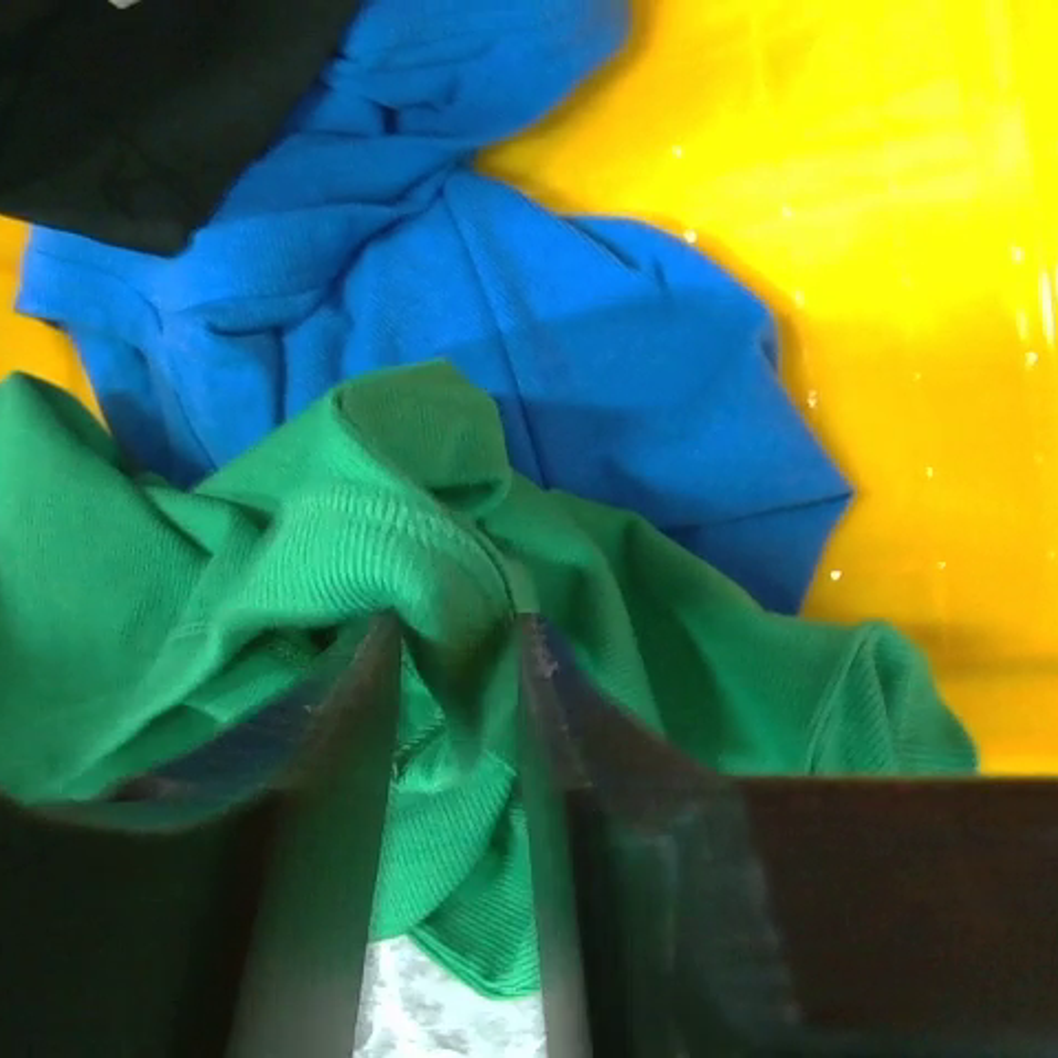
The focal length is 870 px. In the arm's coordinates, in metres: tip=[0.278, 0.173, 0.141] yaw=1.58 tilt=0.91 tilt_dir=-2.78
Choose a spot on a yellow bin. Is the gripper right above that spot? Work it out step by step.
Yellow bin: at (999, 331)
Going straight down, the gripper lands at: (456, 631)
Offset right in the picture ≈ 0.095 m
Offset up in the picture ≈ 0.067 m
Picture right, in the arm's axes = (cos(yaw), sin(yaw)) = (cos(1.58), sin(1.58)) = (-0.009, 1.000)
Picture up, in the arm's axes = (-sin(yaw), cos(yaw)) = (-1.000, -0.009)
Move = offset right × picture right + offset up × picture up = 0.095 × (-0.009, 1.000) + 0.067 × (-1.000, -0.009) = (-0.068, 0.094) m
Goal = tip + move = (0.278, 0.173) + (-0.068, 0.094) = (0.210, 0.267) m
Length of the move = √((-0.068)² + 0.094²) = 0.116 m
Lined up (within 0.02 m)? 0.116 ≥ 0.02, so no
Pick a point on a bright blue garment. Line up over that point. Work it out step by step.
Bright blue garment: at (492, 331)
Going straight down, the gripper lands at: (456, 631)
Offset right in the picture ≈ -0.039 m (measured in the arm's xy plane; from this camera angle, the point appears right of the landing spot)
Offset up in the picture ≈ 0.071 m
Picture right, in the arm's axes = (cos(yaw), sin(yaw)) = (cos(1.58), sin(1.58)) = (-0.009, 1.000)
Picture up, in the arm's axes = (-sin(yaw), cos(yaw)) = (-1.000, -0.009)
Move = offset right × picture right + offset up × picture up = -0.039 × (-0.009, 1.000) + 0.071 × (-1.000, -0.009) = (-0.071, -0.040) m
Goal = tip + move = (0.278, 0.173) + (-0.071, -0.040) = (0.207, 0.133) m
Length of the move = √((-0.071)² + (-0.040)²) = 0.081 m
Lined up to begin with (within 0.02 m)? 0.081 ≥ 0.02, so no
